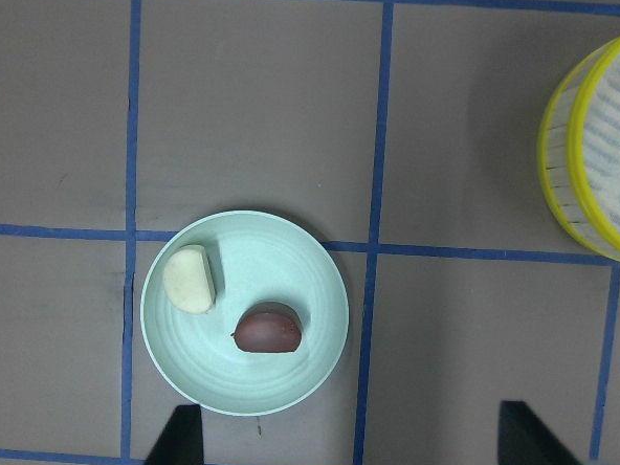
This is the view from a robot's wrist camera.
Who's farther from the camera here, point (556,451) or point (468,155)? point (468,155)
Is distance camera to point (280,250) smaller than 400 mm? nope
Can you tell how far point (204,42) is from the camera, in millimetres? approximately 469 mm
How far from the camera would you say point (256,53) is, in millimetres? approximately 469 mm
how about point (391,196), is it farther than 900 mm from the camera nope
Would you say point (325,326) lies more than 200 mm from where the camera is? yep
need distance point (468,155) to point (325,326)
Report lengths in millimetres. approximately 219 mm
